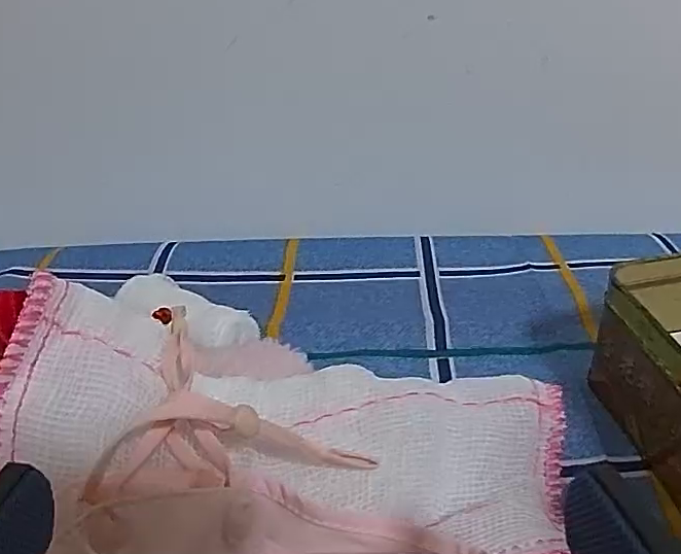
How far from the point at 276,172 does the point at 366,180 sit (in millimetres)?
55

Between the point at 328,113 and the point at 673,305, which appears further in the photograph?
the point at 328,113

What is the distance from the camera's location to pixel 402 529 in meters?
0.166

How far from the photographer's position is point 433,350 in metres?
0.291

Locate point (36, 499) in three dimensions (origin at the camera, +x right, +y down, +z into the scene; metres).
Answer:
(-0.052, 0.039, 0.096)

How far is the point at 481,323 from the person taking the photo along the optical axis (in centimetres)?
30.8

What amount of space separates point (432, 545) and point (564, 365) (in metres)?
0.142

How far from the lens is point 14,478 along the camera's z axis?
0.092 metres

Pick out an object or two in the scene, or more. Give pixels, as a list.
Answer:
- white roll (187, 306)

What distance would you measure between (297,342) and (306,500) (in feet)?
0.451

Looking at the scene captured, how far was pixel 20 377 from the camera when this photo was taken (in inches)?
6.34

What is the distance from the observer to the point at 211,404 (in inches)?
7.08

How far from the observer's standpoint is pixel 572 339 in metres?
0.293

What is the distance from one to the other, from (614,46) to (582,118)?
4.9cm

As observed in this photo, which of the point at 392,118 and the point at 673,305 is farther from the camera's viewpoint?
the point at 392,118

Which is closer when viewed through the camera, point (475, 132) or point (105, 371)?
point (105, 371)

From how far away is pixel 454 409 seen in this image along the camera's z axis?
20.4cm

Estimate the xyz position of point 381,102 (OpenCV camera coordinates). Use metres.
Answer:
(0.024, -0.102, 0.360)
